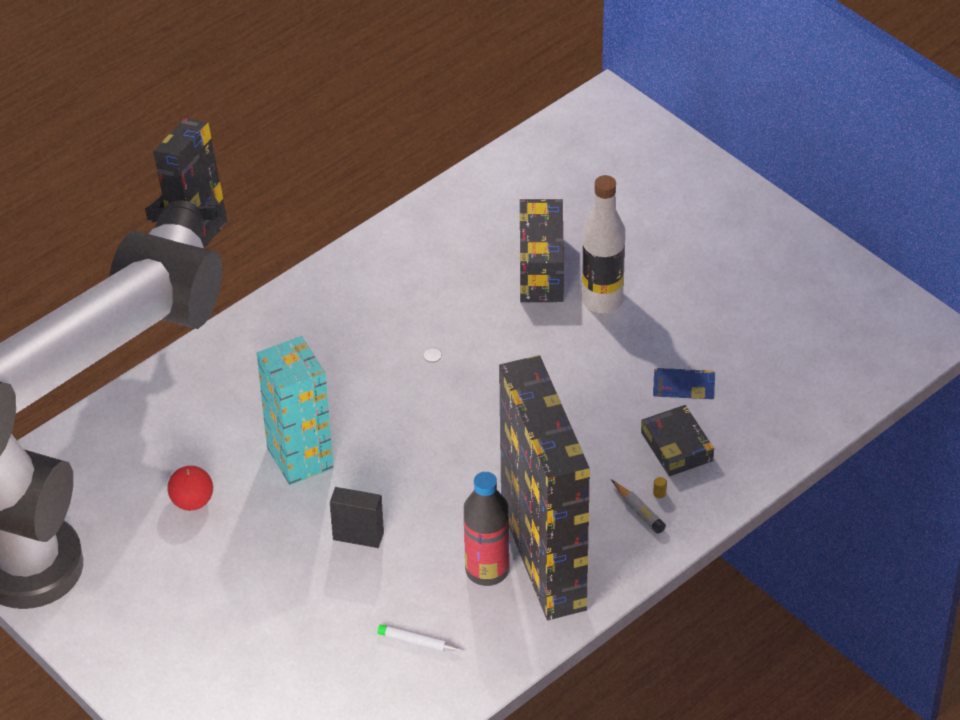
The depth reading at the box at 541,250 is 13 feet.
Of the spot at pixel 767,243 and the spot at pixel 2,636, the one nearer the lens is the spot at pixel 767,243.
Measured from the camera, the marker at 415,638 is 12 feet away.
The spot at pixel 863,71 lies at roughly 13 feet from the camera.
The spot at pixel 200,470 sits 12 feet from the camera.
